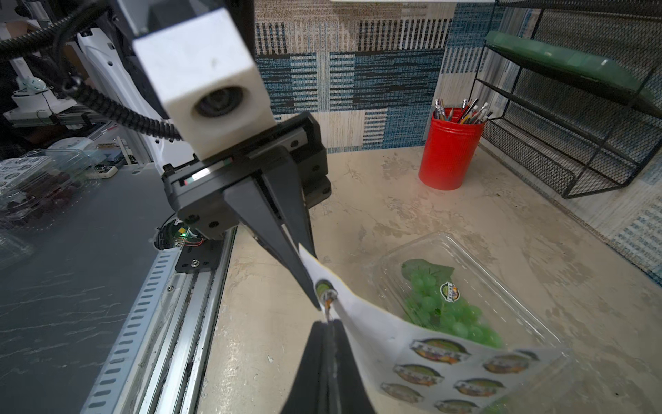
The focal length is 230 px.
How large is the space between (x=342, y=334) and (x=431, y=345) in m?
0.044

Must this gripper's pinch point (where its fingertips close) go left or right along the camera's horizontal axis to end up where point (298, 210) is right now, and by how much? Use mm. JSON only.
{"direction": "left", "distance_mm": 18}

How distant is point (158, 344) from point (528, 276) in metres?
0.592

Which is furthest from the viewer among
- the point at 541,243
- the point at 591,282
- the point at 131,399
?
the point at 541,243

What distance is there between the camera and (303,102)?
0.677 meters

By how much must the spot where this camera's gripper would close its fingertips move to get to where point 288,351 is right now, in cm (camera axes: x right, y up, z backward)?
(-5.4, -13.7, -22.5)

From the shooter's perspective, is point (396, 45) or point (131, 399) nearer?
point (131, 399)

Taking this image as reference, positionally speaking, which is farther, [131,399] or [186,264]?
[186,264]

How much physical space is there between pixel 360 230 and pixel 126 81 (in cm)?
44.4

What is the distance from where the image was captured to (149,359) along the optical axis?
0.316 metres

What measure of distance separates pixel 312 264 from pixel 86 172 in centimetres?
80.5

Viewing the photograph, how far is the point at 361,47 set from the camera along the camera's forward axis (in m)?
0.610

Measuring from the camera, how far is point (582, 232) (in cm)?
47.0

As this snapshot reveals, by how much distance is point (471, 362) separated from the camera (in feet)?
0.339

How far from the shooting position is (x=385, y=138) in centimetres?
77.2

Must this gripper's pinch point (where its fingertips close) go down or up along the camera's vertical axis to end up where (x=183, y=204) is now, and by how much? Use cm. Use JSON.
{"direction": "up", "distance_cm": 5.1}

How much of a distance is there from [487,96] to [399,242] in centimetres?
54.8

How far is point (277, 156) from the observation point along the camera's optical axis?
15.3 centimetres

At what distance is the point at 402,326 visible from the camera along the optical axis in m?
0.099

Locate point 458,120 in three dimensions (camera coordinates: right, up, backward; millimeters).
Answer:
(300, 180, -530)

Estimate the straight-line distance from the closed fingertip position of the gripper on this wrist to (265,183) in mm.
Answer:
92

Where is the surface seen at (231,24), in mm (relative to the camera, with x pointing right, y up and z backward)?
(-29, 51, -70)

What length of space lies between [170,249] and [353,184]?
0.424 metres

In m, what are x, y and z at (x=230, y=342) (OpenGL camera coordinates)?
(-0.138, -0.182, -0.330)

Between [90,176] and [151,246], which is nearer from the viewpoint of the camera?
[151,246]

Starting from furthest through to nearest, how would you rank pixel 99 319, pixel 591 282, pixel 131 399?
pixel 591 282, pixel 99 319, pixel 131 399

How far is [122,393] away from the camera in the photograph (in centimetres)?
28.8
